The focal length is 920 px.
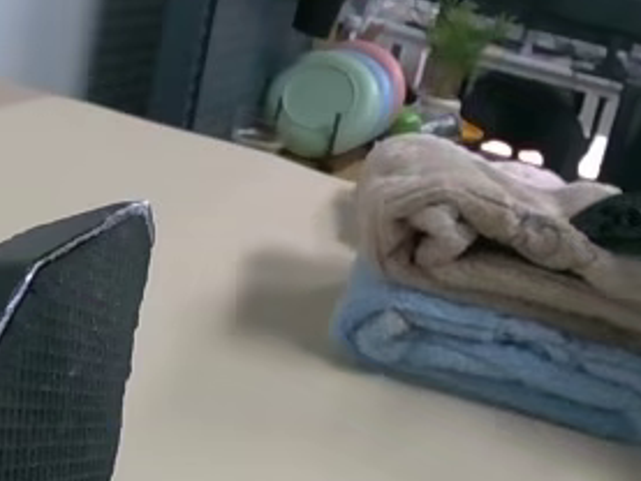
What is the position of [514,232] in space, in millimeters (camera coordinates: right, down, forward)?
(85, -4, 394)

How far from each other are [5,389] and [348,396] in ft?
1.034

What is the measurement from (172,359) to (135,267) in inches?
11.10

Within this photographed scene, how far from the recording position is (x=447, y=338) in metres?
0.401

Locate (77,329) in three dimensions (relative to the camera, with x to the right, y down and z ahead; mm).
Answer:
(-21, 8, 84)

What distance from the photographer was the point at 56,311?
7.9 centimetres

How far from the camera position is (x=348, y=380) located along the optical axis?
1.289 feet

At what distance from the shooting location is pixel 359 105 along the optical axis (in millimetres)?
1370

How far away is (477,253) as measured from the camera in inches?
15.91

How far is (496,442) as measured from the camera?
0.368 meters

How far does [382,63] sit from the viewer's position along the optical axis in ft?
4.676

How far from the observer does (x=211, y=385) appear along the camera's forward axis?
14.31 inches

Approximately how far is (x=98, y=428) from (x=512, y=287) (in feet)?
1.072

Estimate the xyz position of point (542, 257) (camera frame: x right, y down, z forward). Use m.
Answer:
(0.097, 0.007, 0.395)

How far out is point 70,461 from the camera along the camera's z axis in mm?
83
